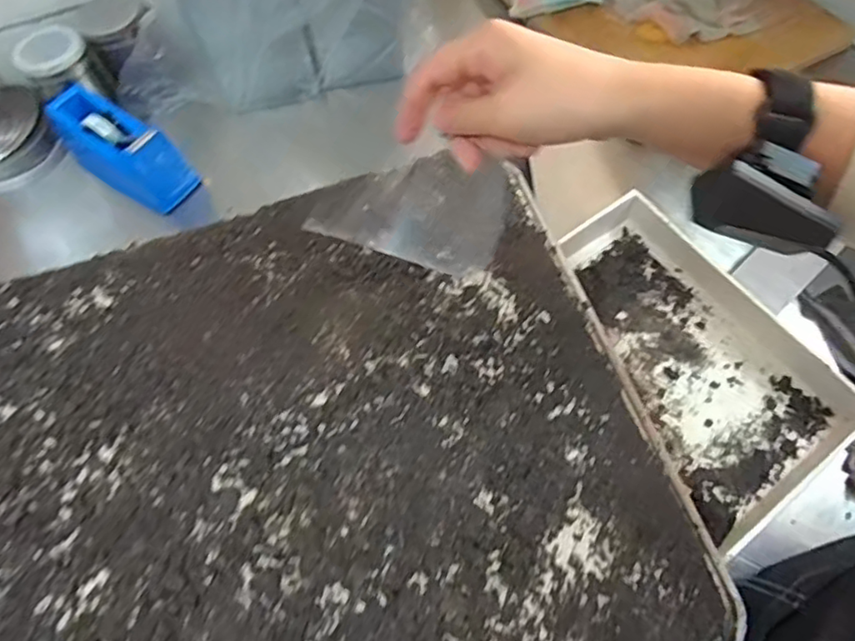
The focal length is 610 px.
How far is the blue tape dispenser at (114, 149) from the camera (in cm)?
64.6
